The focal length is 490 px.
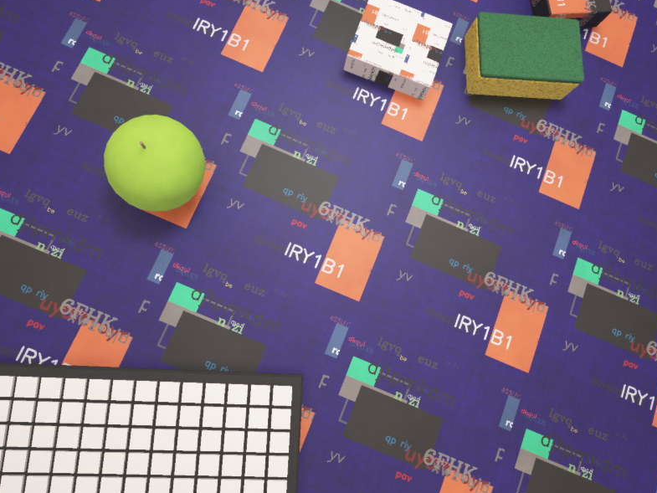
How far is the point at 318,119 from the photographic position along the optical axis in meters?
0.483

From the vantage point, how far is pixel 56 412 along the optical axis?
39.6 cm

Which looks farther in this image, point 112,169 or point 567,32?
point 567,32

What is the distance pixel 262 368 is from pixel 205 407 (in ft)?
0.189

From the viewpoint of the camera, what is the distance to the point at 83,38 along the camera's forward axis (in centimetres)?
47.2

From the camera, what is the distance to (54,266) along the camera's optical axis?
0.432m

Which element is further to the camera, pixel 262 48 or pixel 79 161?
pixel 262 48

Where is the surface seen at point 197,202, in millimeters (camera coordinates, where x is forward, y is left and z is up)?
(456, 123, 42)

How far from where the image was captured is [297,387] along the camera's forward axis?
0.422m

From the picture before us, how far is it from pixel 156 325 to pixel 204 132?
186 mm

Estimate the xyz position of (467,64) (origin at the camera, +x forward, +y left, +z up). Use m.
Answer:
(0.504, -0.144, 0.189)

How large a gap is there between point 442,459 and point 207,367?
8.88 inches

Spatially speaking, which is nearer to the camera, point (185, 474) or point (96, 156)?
point (185, 474)

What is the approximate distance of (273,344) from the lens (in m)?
0.440

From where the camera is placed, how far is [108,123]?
46.0cm

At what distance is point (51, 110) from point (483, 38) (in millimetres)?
418

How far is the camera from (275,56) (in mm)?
490

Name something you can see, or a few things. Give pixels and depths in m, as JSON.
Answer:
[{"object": "box", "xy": [397, 46], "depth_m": 0.474}, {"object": "sponge", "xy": [523, 56], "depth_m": 0.474}]
